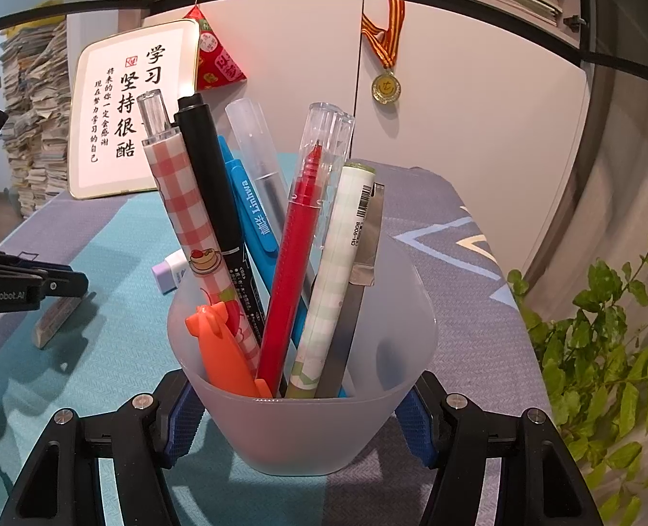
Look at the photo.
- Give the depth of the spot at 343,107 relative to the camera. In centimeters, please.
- 54.4 cm
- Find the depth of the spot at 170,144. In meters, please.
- 0.060 m
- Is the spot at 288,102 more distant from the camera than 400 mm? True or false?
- true
